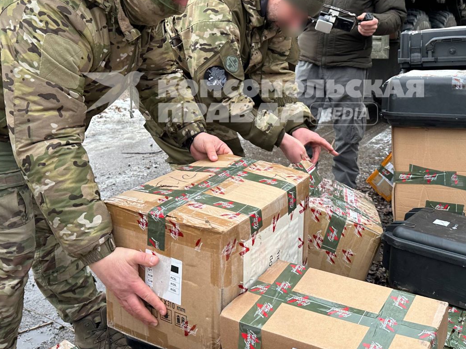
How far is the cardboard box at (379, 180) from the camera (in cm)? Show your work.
Edge pixels: (390, 153), (389, 201)
Physical span ≈ 33.0 cm
Span in pixels = √((390 - 389)² + (201 - 153)²) = 48 px
Focal length ≈ 510 px
Depth = focal length × physical span / span in pixels = 510 × 33.0 / 48 = 350.6 cm
